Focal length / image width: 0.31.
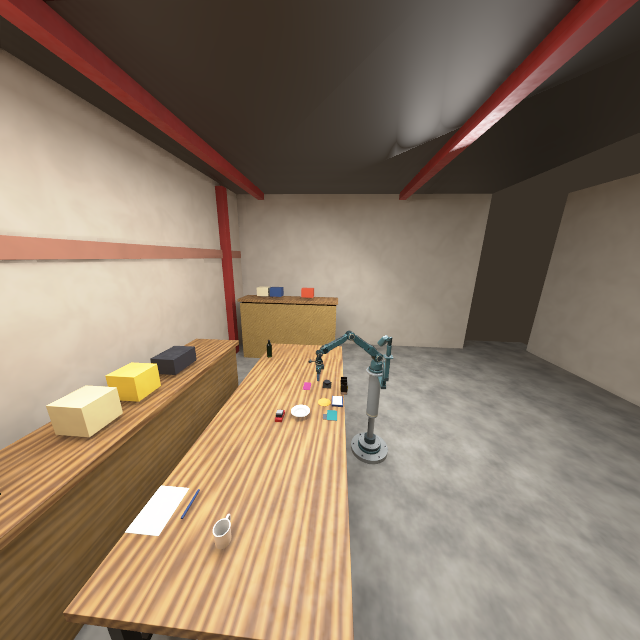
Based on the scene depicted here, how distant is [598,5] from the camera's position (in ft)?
3.420

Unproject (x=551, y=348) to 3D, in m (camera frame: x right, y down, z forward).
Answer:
(4.610, 0.568, 4.591)

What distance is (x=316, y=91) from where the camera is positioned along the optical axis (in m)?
1.775

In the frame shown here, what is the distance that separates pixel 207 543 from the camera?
0.994 meters

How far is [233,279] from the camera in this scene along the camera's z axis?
177.02 inches

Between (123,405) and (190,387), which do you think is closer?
(123,405)

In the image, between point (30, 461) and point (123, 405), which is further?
point (123, 405)

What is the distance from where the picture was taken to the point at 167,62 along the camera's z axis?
1.531 meters

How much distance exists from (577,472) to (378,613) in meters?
2.327

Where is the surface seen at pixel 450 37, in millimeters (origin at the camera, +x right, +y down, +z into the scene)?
(750, -1623, 1325)

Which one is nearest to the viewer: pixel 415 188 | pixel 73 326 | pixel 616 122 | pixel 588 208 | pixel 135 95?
pixel 135 95

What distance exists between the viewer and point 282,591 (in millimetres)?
855

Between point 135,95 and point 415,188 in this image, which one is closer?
point 135,95

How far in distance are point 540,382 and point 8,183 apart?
645.3 cm

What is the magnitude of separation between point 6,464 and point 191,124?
2888 millimetres

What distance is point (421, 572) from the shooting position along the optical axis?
1.486 m

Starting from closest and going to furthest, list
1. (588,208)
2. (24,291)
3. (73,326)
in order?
1. (24,291)
2. (73,326)
3. (588,208)

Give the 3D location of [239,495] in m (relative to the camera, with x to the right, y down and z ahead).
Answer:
(-0.417, 0.910, 1.196)

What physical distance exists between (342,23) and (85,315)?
275.9 cm

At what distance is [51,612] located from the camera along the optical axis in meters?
1.101

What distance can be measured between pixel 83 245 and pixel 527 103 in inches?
150.66

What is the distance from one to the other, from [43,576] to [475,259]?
6.281 metres

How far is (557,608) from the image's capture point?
134.2 centimetres
